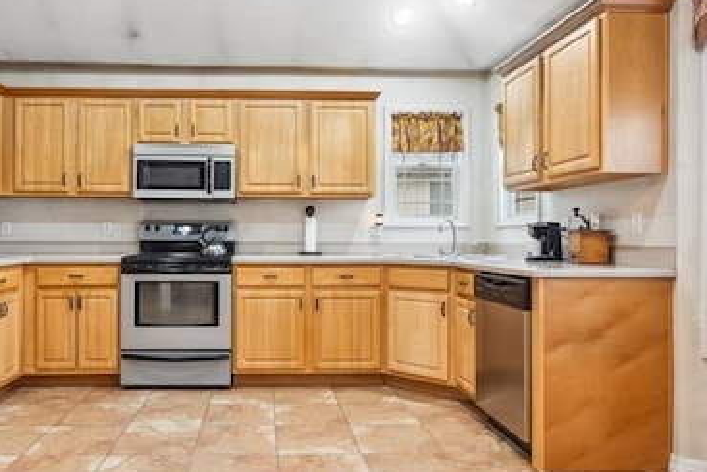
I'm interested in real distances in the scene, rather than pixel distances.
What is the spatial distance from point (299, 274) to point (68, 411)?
1.78 metres

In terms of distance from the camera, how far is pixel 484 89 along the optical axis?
202 inches

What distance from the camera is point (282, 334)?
4177 millimetres

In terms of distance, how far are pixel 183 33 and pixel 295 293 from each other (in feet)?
7.13

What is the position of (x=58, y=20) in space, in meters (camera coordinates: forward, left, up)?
(4.12, 2.20, 1.61)

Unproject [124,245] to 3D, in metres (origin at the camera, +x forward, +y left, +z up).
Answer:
(4.59, 1.89, -0.08)

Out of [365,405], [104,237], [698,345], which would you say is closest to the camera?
[698,345]

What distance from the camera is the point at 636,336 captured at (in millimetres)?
2905

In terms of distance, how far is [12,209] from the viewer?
4.41 metres

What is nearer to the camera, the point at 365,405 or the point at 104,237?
the point at 365,405

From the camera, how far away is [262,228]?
480 centimetres

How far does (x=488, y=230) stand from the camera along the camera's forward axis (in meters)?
5.09

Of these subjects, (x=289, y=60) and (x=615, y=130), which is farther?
(x=289, y=60)

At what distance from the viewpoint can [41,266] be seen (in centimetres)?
389

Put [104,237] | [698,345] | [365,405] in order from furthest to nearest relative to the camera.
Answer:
[104,237] → [365,405] → [698,345]

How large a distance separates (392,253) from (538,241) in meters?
1.33

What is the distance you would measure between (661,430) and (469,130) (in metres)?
2.86

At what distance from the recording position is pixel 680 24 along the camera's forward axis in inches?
116

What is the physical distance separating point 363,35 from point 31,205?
2977 millimetres

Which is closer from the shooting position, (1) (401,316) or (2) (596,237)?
(2) (596,237)

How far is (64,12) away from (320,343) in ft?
10.1

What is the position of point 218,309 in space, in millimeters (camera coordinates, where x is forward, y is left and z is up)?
(4075, 975, -525)

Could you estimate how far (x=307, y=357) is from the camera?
421 centimetres
